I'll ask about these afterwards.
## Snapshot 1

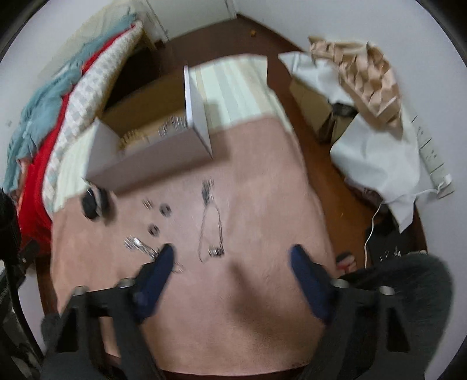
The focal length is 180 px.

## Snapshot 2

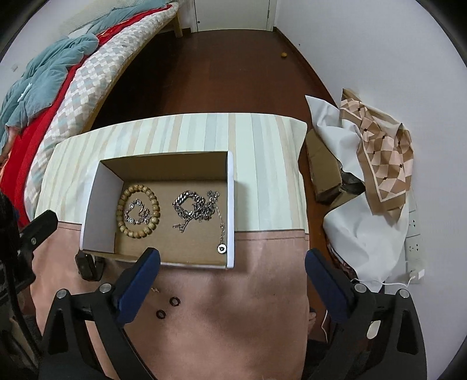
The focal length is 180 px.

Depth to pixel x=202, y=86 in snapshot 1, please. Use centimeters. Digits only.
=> 27.7
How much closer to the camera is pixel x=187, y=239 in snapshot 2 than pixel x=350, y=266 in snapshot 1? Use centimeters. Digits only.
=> 24.7
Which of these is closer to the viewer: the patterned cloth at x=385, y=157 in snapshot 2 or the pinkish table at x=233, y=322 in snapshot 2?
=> pinkish table
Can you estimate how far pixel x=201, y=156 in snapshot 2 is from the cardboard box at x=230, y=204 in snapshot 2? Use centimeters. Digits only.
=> 6.7
